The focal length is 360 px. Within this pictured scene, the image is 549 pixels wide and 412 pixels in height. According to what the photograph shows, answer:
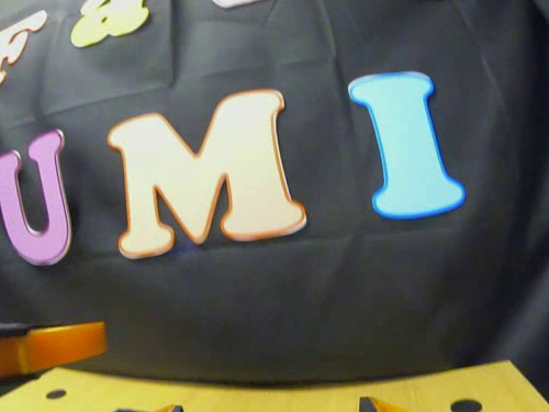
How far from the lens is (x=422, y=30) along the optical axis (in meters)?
0.623

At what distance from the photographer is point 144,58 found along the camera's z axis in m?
0.732

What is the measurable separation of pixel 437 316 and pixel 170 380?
0.614 m

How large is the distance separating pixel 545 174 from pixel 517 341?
388mm

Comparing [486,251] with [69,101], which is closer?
[486,251]

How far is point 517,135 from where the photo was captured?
56.0cm

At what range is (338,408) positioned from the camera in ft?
1.706

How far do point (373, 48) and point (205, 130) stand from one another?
1.287ft

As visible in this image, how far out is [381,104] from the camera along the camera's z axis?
61.9 centimetres

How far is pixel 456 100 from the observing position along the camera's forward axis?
1.945 feet

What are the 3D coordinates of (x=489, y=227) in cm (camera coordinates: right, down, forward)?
(39.2, 3.1, 55.8)

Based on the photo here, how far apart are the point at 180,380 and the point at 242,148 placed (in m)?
0.593

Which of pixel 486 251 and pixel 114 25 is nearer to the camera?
pixel 486 251

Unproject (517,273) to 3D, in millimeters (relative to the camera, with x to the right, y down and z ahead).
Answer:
(475, 128, 555)

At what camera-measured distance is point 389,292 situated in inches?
23.15

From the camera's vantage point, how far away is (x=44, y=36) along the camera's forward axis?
822 mm
